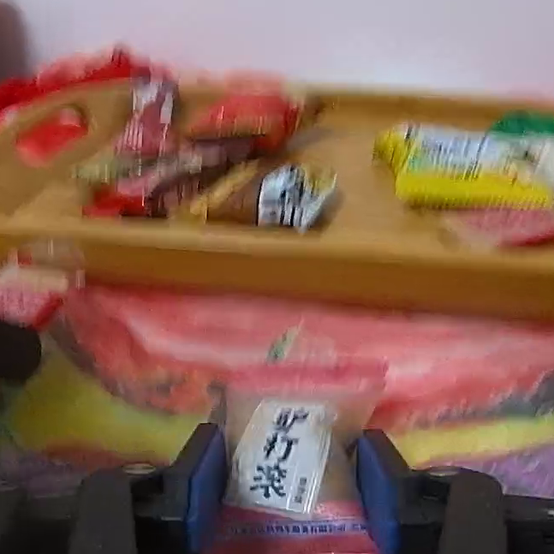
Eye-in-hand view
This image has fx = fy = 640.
Operator: The white label seen at column 285, row 444: how wide? Roughly is fine.
Robot: ~20 mm
